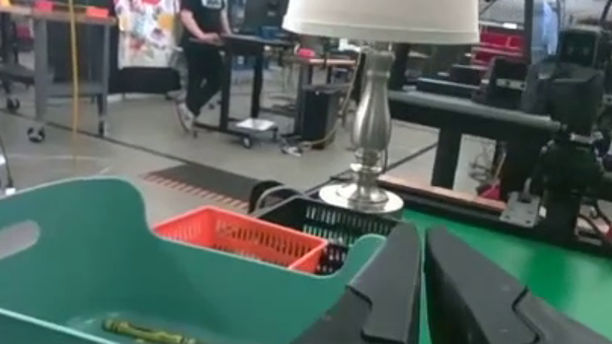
<question>Find the depth of pixel column 153, row 132.
1: 4.56 metres
2: 1.05 metres
3: 2.19 metres
4: 9.52 metres</question>
<answer>1</answer>
<question>From where the camera sits, does pixel column 135, row 158 lie nearer than pixel column 368, row 276?
1: Yes
2: No</question>
<answer>2</answer>
<question>depth of pixel column 128, row 150
1: 2.22 metres
2: 4.00 metres</question>
<answer>2</answer>
<question>Along the viewing direction, how far away is pixel column 529, row 143?
1: 0.97 metres
2: 0.62 metres
3: 1.53 metres</question>
<answer>1</answer>
<question>Tell me how far into the scene pixel column 252, row 228 sits, measured from the camera.
1: 0.53 metres
2: 1.20 metres
3: 1.81 metres
4: 0.80 metres</question>
<answer>1</answer>
<question>how about pixel column 135, row 52, is it farther than 3.8 metres from the camera
1: No
2: Yes</question>
<answer>2</answer>
